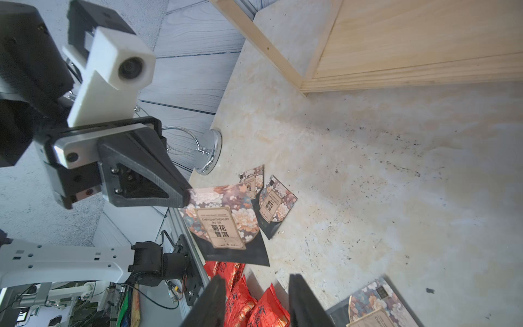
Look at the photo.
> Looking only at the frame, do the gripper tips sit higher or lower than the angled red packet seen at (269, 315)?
Higher
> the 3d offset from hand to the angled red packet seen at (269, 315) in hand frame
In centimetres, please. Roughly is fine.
Right: 2 cm / down: 21 cm / forward: 9 cm
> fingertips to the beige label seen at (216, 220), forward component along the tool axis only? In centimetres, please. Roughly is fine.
5 cm
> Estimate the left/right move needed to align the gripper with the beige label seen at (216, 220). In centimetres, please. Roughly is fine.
Left: 3 cm
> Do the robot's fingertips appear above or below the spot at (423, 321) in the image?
Above
